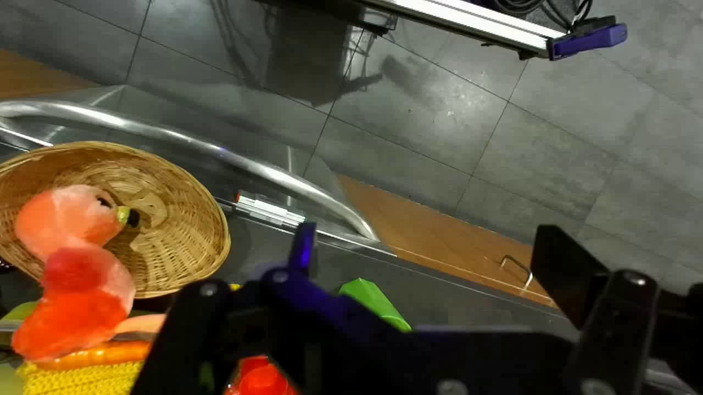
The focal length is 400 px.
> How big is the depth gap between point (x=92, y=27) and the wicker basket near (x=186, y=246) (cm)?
64.2
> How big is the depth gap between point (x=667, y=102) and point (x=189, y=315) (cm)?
144.2
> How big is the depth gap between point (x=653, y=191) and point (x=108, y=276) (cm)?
129.0
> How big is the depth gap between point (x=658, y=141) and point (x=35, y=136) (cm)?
113.7
